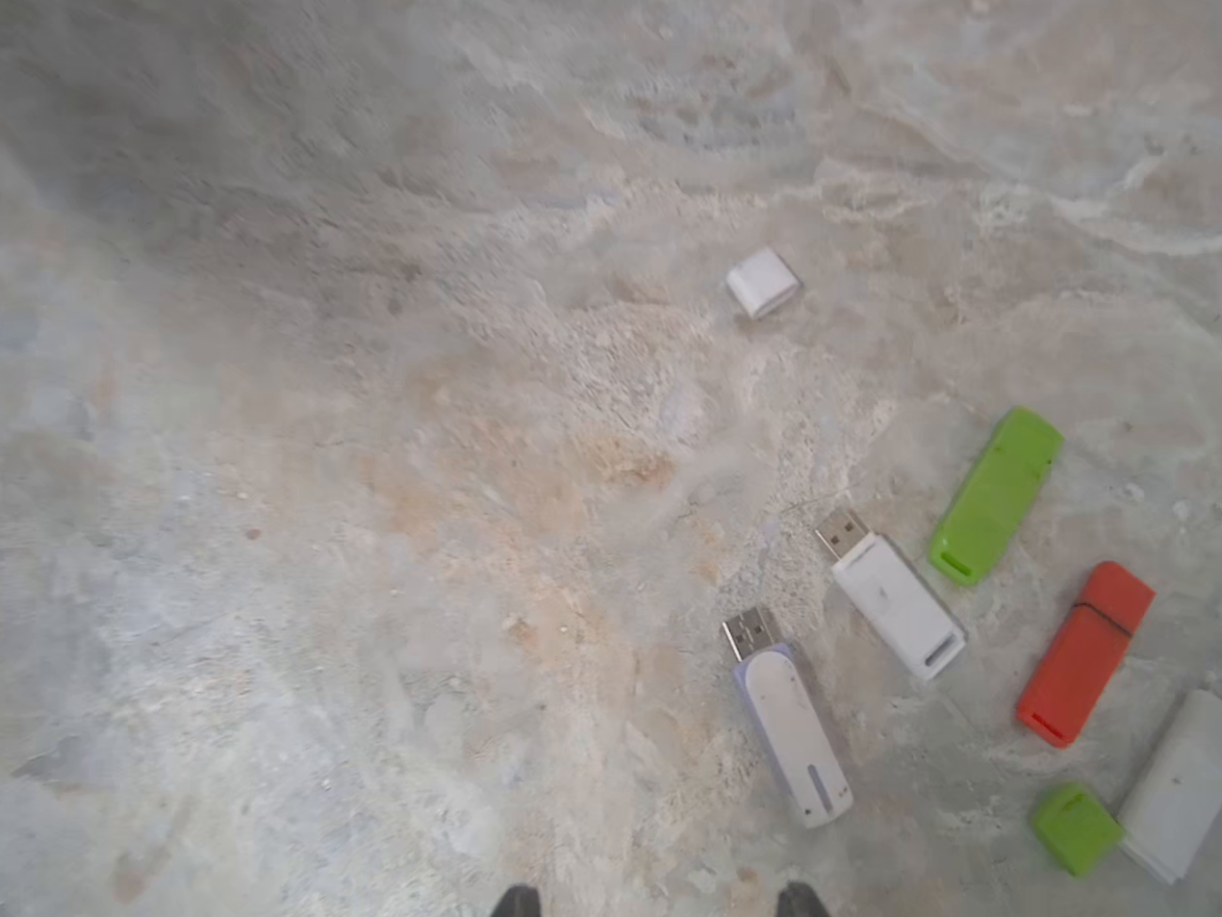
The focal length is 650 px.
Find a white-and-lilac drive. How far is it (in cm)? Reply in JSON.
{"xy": [790, 730], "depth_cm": 18.7}
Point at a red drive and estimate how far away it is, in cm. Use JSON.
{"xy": [1084, 653], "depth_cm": 20.0}
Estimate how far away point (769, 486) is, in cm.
21.4
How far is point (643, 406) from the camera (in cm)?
21.9
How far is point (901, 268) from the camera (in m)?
0.233
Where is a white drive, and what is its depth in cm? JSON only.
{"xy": [892, 602], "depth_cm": 20.0}
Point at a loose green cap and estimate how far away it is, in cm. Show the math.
Position in the image: (1076, 828)
Edge pixels: (1050, 852), (1100, 801)
Apparent span = sqrt((1100 - 1050)^2 + (852 - 801)^2) = 71 px
Physical span ≈ 2.1 cm
Depth = focal length * physical span / apparent span = 650 * 2.1 / 71 = 19.2 cm
